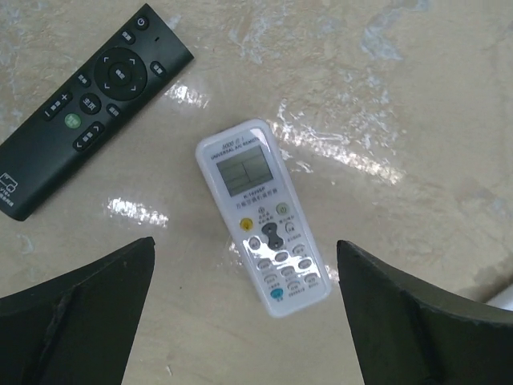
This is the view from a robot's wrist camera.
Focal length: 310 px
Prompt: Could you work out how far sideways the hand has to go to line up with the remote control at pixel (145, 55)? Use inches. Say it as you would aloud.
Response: two inches to the left

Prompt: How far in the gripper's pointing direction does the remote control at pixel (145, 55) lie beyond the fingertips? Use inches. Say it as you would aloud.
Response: four inches

